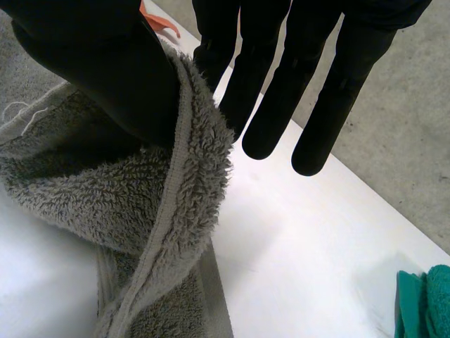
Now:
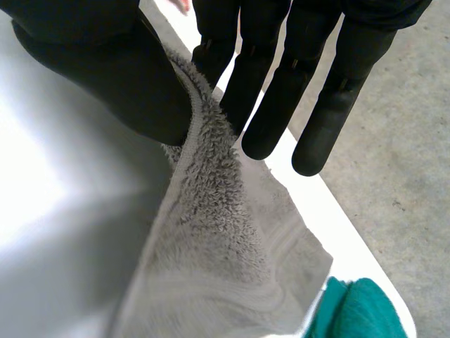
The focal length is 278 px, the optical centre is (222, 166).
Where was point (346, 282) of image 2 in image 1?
[418, 275]
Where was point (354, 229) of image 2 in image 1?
[404, 218]
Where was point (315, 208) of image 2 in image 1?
[356, 201]
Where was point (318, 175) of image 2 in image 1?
[348, 169]
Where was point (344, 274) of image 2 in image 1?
[411, 267]
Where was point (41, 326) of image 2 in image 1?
out of view
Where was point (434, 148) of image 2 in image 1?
out of view
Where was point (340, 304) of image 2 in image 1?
[423, 299]
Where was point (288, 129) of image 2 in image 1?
hidden
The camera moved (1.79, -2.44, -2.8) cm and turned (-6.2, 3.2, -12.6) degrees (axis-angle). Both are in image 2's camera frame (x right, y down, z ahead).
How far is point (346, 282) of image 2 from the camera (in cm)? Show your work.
Match in image 1: (418, 275)
Lens distortion: small
Corrected for the turn = (418, 275) rotated by (6.2, -3.2, 12.6) degrees = (365, 274)
Parallax in x = 365 - 346 = 19 px
Pixels from centre = 365 - 222 = 143 px
Depth = (focal length * move right - pixels from centre * move ahead) / parallax = (278 * 1.79 - 143 * (-2.8)) / 19 = (497.62 - (-400.4)) / 19 = 898.02 / 19 = 47.3 cm
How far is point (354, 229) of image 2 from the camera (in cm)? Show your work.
Match in image 1: (404, 218)
Lens distortion: small
Corrected for the turn = (404, 218) rotated by (6.2, -3.2, 12.6) degrees = (368, 221)
Parallax in x = 368 - 354 = 14 px
Pixels from centre = 368 - 222 = 146 px
Depth = (focal length * move right - pixels from centre * move ahead) / parallax = (278 * 1.79 - 146 * (-2.8)) / 14 = (497.62 - (-408.8)) / 14 = 906.42 / 14 = 64.7 cm
